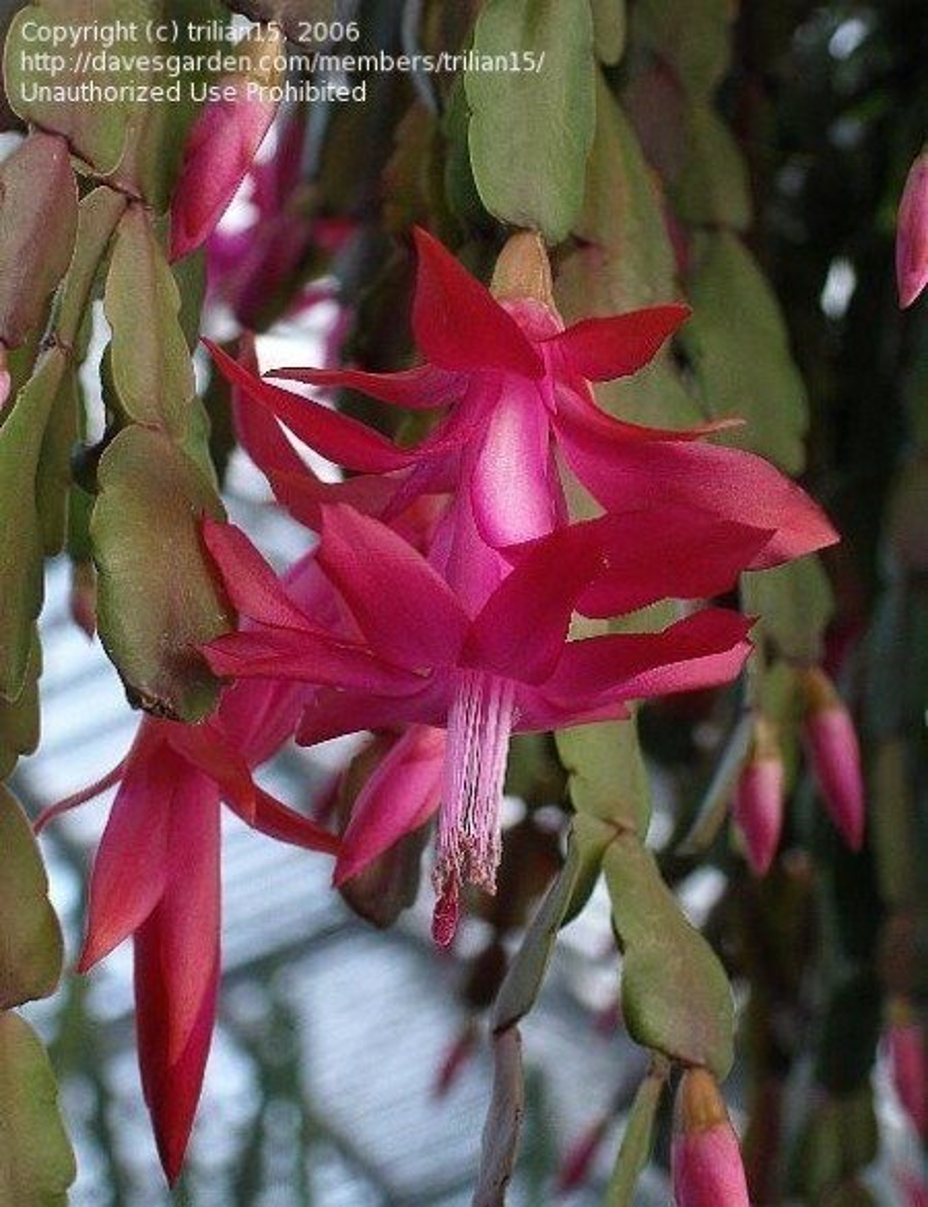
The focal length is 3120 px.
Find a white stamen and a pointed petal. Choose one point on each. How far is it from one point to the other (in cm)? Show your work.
White stamen: pixel (473, 783), depth: about 37.6 cm
Pointed petal: pixel (700, 487), depth: about 38.4 cm
Difference in the image plane: about 4.5 cm
Depth difference = 38.4 - 37.6 = 0.8 cm
Distance = sqrt(difference in the image plane^2 + depth difference^2) = sqrt(4.5^2 + 0.8^2) = 4.6 cm
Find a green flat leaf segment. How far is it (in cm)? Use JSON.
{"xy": [157, 572], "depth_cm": 38.2}
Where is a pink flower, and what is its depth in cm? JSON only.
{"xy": [186, 873], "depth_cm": 41.3}
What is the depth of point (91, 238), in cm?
41.6
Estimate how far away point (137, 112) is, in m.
0.417
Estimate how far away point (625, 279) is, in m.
0.472
